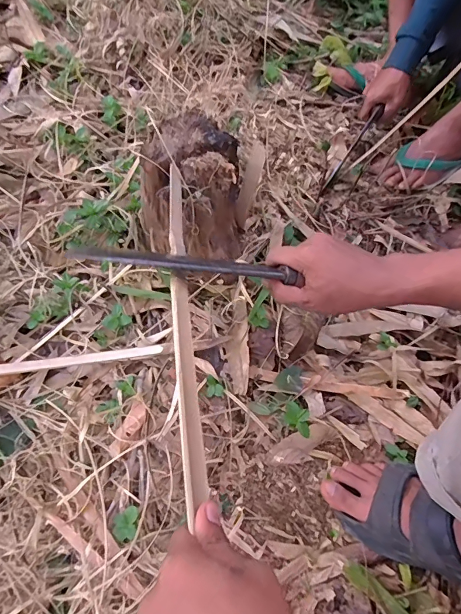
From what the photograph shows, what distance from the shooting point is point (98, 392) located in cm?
63.4

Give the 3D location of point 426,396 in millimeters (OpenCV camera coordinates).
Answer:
(296, 135, 602)

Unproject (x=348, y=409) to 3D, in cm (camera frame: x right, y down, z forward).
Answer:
(18.4, 15.9, 61.8)

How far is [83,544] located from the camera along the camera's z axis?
50.2 centimetres

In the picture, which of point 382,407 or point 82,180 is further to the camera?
point 82,180

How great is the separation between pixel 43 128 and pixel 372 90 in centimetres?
69.9

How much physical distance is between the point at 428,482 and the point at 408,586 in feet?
0.742

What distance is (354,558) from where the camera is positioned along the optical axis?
1.649 feet

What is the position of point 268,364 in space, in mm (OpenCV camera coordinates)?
(61, 94, 648)

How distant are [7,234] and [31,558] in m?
0.561

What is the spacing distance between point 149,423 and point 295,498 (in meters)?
0.233

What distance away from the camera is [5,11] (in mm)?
1031

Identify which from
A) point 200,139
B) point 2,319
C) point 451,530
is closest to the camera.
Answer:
point 451,530

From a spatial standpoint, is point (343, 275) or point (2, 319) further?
point (2, 319)

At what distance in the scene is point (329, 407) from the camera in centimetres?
62.2

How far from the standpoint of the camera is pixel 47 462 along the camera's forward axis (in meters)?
0.567

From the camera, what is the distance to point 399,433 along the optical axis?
1.962 feet

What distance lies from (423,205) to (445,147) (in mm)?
111

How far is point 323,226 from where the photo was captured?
0.731 meters

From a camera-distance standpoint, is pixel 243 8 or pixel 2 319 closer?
pixel 2 319

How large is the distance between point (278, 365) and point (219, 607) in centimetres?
47.8

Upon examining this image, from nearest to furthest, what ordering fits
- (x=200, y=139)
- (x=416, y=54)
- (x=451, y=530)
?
(x=451, y=530) → (x=200, y=139) → (x=416, y=54)

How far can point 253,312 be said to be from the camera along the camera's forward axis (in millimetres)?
632
